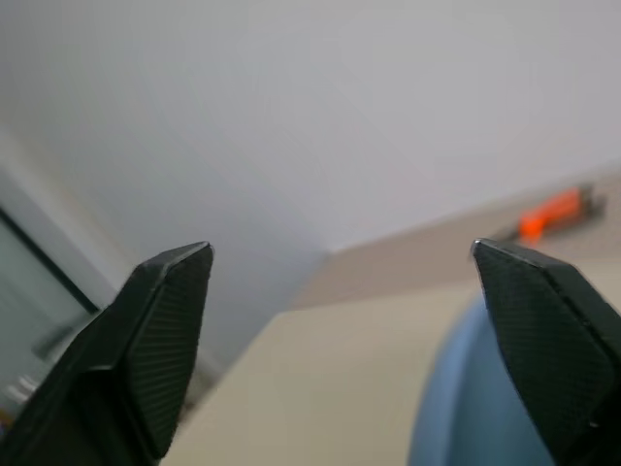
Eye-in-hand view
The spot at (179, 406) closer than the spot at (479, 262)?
Yes
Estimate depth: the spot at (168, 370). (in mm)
70
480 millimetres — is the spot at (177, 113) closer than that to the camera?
No
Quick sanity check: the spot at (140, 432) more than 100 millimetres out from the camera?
No
